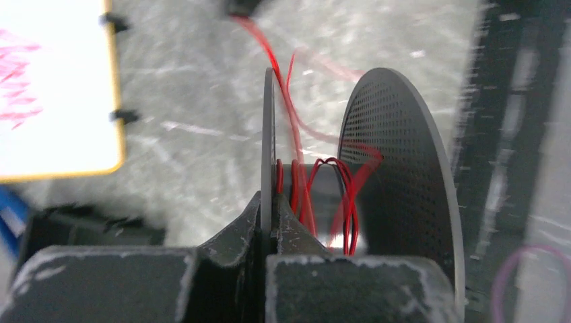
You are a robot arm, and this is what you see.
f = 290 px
I need the actual distance from the point at (320,120) to the point at (370,25), not the on-screen one. Measure in centimeters.

15.8

depth of the point at (466,299)
Measure in centimeters.

39.2

Estimate depth: the point at (551,101). Measure in centimeters.

39.4

Find the depth of the point at (402,131). Measure in centimeters.

13.8

Give the 3D distance separating the point at (551,101) and the point at (567,141). Measure in centimeters.

5.9

How much is the distance from the point at (466,299) to the point at (311,84) (centimeters)?

37.1

What is the depth value of the point at (567,141) (centimeters)?

39.1

